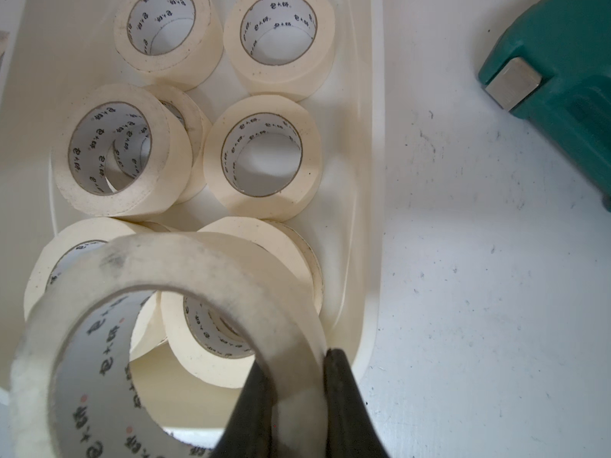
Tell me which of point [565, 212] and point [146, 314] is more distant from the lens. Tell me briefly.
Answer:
Probably point [565, 212].
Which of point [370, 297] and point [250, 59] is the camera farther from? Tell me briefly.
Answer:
Point [250, 59] sits farther back.
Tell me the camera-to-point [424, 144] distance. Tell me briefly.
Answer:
About 28.1 centimetres from the camera.
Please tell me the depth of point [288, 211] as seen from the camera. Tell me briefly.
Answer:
24.6 centimetres.
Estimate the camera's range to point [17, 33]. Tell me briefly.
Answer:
Estimated at 22.0 centimetres.
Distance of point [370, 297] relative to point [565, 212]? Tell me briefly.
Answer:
About 23.5 centimetres apart.
